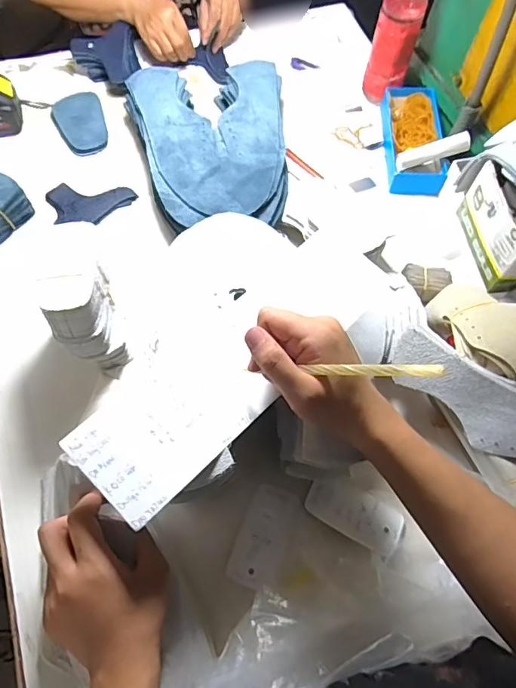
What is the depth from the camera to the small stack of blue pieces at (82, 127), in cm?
72.2
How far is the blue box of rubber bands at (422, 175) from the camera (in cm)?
72.0
